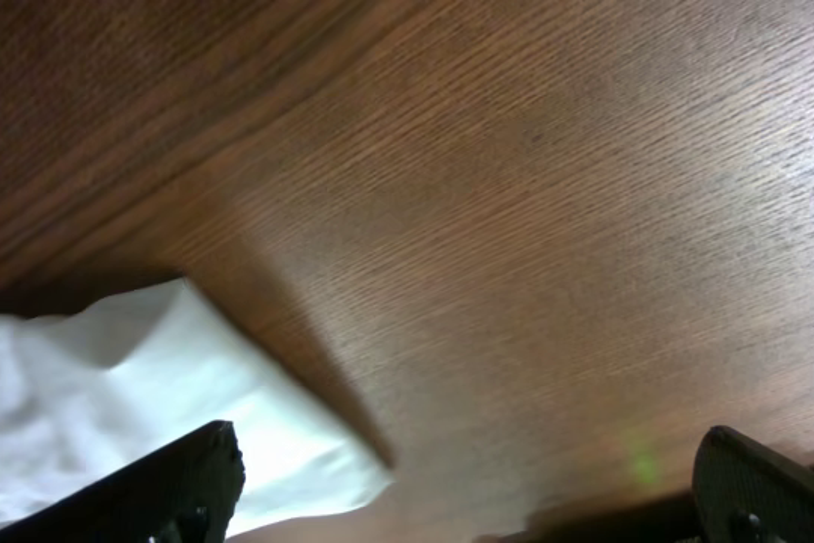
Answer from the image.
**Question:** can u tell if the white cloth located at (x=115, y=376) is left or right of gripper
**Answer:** Left.

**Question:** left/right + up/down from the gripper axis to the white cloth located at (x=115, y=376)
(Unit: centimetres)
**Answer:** Left by 18.4 cm / down by 8.4 cm.

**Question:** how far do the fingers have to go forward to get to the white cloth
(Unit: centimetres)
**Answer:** About 13.3 cm.

